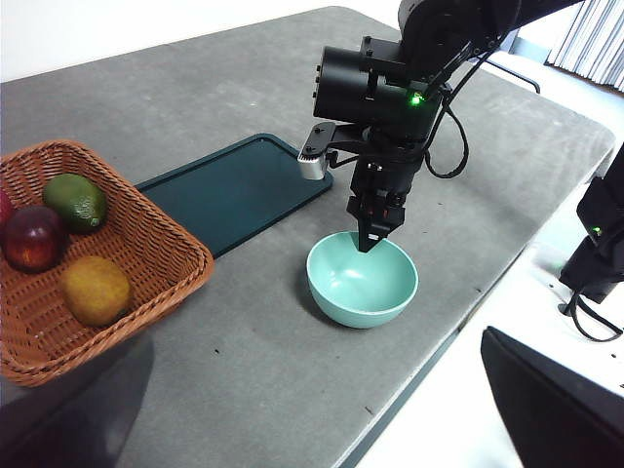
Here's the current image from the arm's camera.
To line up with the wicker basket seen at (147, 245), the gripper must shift left.
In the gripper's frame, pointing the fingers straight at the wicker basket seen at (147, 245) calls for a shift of 18.9 cm left and 11.1 cm down.
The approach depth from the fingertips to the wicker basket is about 34.7 cm.
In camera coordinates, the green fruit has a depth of 48.1 cm.
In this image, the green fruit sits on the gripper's left.
